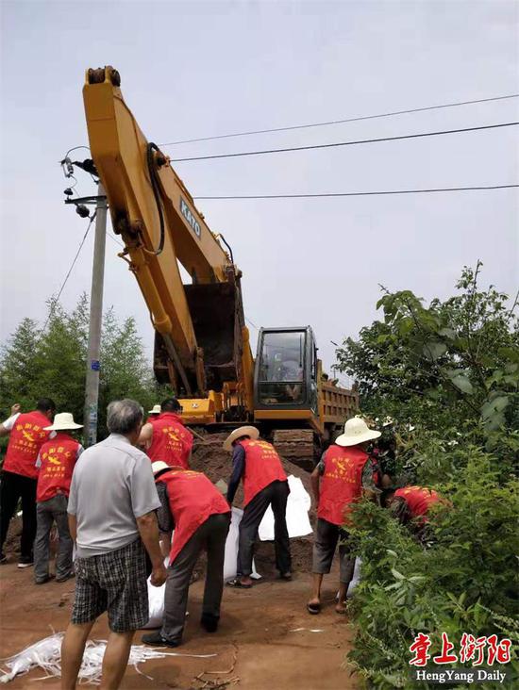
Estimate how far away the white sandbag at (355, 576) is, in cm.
479.7
